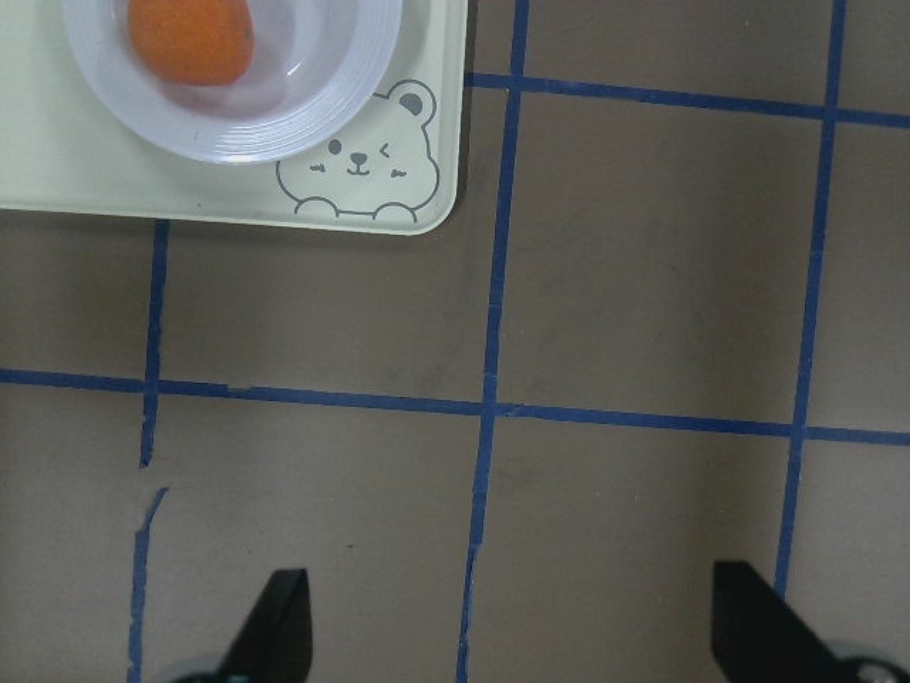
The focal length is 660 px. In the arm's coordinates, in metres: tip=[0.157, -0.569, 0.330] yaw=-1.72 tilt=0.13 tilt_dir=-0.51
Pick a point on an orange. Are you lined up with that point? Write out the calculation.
Orange: at (191, 41)
Going straight down, the gripper lands at: (455, 426)
Error right in the image ~ -0.161 m
Error up in the image ~ 0.250 m
Image right, in the arm's axes = (cos(yaw), sin(yaw)) = (cos(-1.72), sin(-1.72)) = (-0.149, -0.989)
Image up, in the arm's axes = (-sin(yaw), cos(yaw)) = (0.989, -0.149)
Move = error right * image right + error up * image up = -0.161 * (-0.149, -0.989) + 0.250 * (0.989, -0.149) = (0.271, 0.122) m
New position = tip + move = (0.157, -0.569) + (0.271, 0.122) = (0.428, -0.447) m
Length of the move = sqrt(0.271**2 + 0.122**2) = 0.297 m
Lined up (within 0.02 m)? 0.297 >= 0.02, so no
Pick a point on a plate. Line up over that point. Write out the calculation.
Plate: at (323, 50)
Going straight down, the gripper lands at: (455, 426)
Error right in the image ~ -0.088 m
Error up in the image ~ 0.271 m
Image right, in the arm's axes = (cos(yaw), sin(yaw)) = (cos(-1.72), sin(-1.72)) = (-0.149, -0.989)
Image up, in the arm's axes = (-sin(yaw), cos(yaw)) = (0.989, -0.149)
Move = error right * image right + error up * image up = -0.088 * (-0.149, -0.989) + 0.271 * (0.989, -0.149) = (0.281, 0.047) m
New position = tip + move = (0.157, -0.569) + (0.281, 0.047) = (0.438, -0.522) m
Length of the move = sqrt(0.281**2 + 0.047**2) = 0.285 m
Lined up before moving (within 0.02 m)? 0.285 >= 0.02, so no
